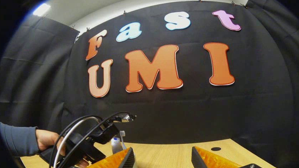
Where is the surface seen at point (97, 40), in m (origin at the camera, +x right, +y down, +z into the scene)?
(-0.499, -0.485, 0.936)

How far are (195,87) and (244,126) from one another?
0.39 meters

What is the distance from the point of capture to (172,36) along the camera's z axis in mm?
651

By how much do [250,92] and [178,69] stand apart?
42.9 cm

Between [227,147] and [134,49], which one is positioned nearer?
[227,147]

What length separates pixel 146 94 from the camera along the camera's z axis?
2.145 ft

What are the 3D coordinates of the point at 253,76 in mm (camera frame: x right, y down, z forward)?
(554, -77, 429)

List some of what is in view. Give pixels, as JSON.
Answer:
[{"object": "grey-blue sleeve", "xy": [16, 139]}]

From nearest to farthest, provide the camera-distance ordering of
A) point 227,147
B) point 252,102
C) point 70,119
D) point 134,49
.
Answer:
point 227,147 → point 252,102 → point 134,49 → point 70,119

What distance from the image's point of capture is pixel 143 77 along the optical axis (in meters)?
0.67

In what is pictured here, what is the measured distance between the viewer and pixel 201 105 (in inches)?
21.06

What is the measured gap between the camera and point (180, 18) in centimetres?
66.0

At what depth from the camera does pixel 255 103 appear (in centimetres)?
40.8

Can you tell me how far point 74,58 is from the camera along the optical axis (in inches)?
38.47

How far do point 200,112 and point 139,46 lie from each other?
596 millimetres

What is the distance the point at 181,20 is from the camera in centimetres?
65.3

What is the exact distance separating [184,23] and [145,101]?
63.2 cm

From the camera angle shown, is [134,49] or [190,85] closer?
[190,85]
